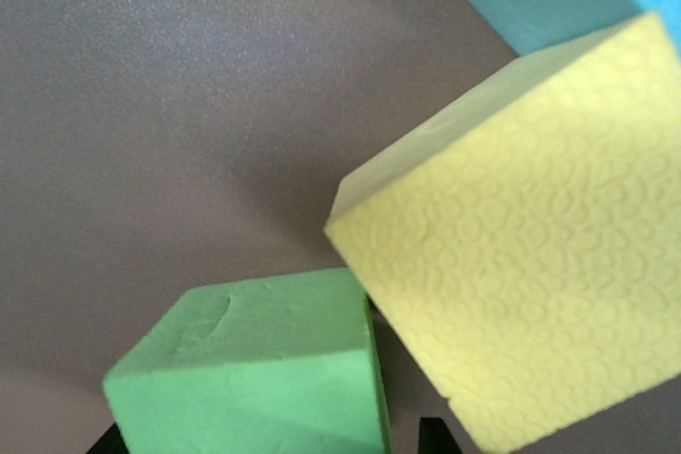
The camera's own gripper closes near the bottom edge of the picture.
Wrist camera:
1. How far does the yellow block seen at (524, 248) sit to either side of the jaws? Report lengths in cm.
4.7 centimeters to the right
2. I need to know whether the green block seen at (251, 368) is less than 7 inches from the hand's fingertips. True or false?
True
